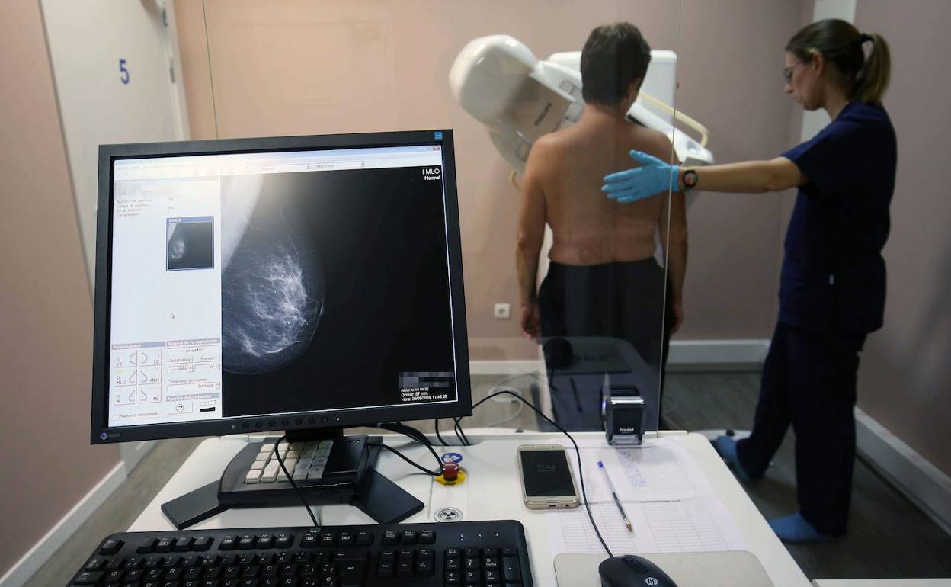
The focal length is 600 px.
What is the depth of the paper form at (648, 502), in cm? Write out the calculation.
Opposite edges: (556, 549), (746, 545)
True span parallel to the image plane ≈ 24.4 cm
Span in the image = √((746 − 556)² + (549 − 545)²) = 190 px
Distance from the camera = focal length × true span ÷ span in the image = 600 × 24.4 ÷ 190 = 77.1 cm
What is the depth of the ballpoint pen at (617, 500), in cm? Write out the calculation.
Opposite edges: (599, 460), (631, 532)
True span parallel to the image plane ≈ 10.4 cm
Span in the image = √((631 − 599)² + (532 − 460)²) = 79 px
Distance from the camera = focal length × true span ÷ span in the image = 600 × 10.4 ÷ 79 = 79.0 cm
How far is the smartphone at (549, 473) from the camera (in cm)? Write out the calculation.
Opposite edges: (549, 445), (549, 509)
True span parallel to the image plane ≈ 8.8 cm
Span in the image = 509 − 445 = 64 px
Distance from the camera = focal length × true span ÷ span in the image = 600 × 8.8 ÷ 64 = 82.5 cm
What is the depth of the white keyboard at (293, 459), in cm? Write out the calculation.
Opposite edges: (244, 482), (332, 441)
True span parallel to the image plane ≈ 13.3 cm
Span in the image = √((332 − 244)² + (482 − 441)²) = 97 px
Distance from the camera = focal length × true span ÷ span in the image = 600 × 13.3 ÷ 97 = 82.3 cm
